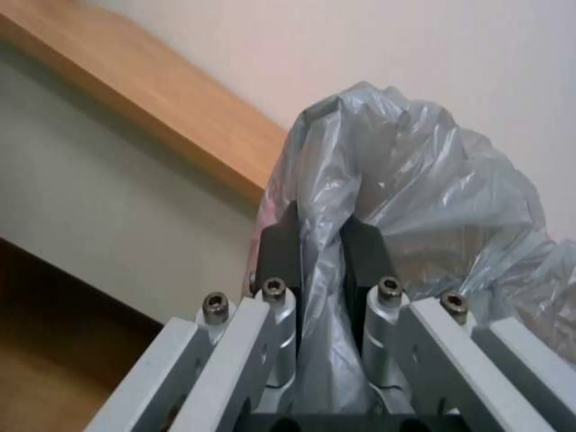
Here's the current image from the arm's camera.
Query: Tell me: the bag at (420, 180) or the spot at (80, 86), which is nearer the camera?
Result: The bag at (420, 180)
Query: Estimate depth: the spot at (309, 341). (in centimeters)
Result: 10.2 centimeters
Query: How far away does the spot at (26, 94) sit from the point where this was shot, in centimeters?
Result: 24.0 centimeters
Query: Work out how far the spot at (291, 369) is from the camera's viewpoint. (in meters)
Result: 0.096 meters
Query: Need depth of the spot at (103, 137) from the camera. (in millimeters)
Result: 251 millimeters
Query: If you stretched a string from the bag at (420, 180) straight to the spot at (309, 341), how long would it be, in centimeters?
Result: 7.8 centimeters
